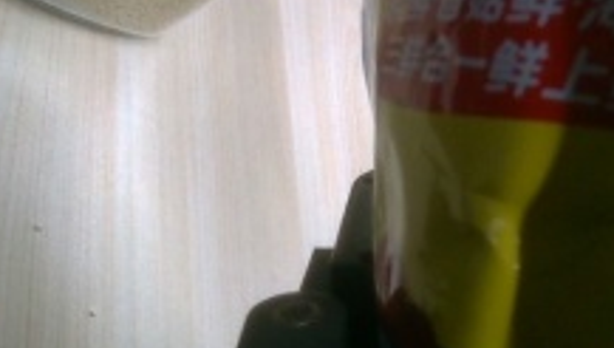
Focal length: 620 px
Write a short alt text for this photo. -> A shiny printed packet seen close up beside dark gripper parts, over a pale wood-grain surface.
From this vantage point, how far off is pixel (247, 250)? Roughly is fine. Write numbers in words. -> nine inches
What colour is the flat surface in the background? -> Pale beige
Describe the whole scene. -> A glossy yellow and red packet with white Chinese characters fills the right side of the view, close to the camera. Dark gripper-like parts show beside it at the bottom, and a light wood-grain surface lies behind. Part of a tan item with a curved, pale edge is visible at the top left.
